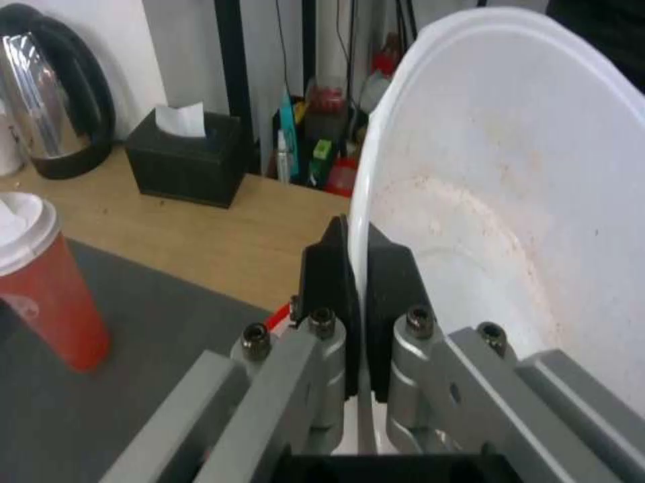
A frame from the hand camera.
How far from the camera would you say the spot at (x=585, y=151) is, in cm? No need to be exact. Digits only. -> 18
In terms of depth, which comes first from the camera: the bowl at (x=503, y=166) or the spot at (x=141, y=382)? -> bowl at (x=503, y=166)
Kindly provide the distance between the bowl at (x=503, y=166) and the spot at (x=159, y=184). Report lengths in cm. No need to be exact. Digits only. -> 65
